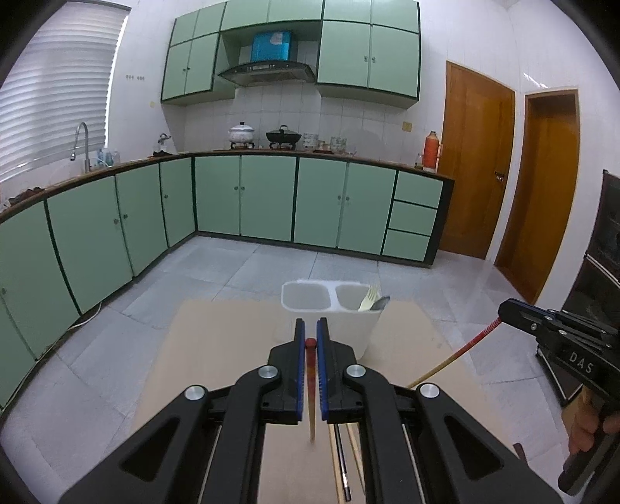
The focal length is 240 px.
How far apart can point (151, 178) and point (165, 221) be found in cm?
38.0

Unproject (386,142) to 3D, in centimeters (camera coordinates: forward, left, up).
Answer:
(192.5, -70.9, 112.4)

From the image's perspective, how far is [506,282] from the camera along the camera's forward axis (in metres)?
1.79

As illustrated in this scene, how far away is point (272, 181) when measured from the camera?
1.75 m

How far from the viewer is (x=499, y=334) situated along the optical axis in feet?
3.75

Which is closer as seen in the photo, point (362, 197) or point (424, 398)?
point (424, 398)

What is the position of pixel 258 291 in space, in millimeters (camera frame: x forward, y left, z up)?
(1416, 311, -167)

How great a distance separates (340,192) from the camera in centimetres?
170.0

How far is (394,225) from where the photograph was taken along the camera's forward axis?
5.724 feet

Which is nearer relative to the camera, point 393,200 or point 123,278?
point 123,278

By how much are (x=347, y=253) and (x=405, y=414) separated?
189.0 centimetres

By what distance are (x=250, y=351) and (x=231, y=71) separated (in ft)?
6.88

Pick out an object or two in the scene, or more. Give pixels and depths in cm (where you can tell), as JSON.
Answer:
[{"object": "chopstick", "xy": [312, 391]}, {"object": "white two-compartment holder", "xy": [352, 324], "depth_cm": 34.1}, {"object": "beige table", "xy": [217, 349], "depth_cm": 38.2}, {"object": "spoon", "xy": [383, 302], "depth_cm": 34.4}]

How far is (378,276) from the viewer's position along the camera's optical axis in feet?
5.56

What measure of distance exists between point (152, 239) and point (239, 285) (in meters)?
0.76

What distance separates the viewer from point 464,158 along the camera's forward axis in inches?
71.64

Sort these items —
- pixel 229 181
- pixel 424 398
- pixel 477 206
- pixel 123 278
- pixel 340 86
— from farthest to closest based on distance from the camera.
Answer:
1. pixel 477 206
2. pixel 229 181
3. pixel 340 86
4. pixel 123 278
5. pixel 424 398

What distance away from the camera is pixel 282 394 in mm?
73
